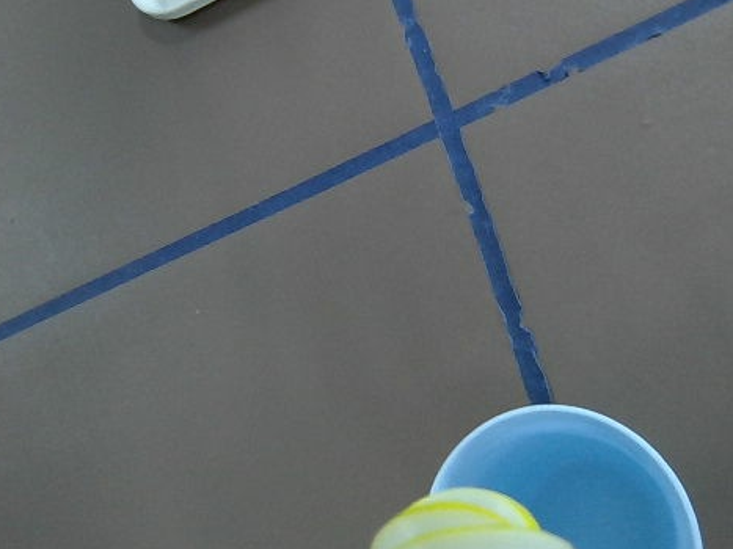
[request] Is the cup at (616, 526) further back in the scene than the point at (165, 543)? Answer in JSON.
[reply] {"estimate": false}
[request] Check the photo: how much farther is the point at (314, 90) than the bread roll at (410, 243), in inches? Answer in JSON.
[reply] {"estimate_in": null}
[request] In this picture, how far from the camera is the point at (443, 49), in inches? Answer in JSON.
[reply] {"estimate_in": 13.8}
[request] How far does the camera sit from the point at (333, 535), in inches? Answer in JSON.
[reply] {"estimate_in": 12.4}
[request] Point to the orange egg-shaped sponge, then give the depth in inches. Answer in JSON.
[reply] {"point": null, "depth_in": null}
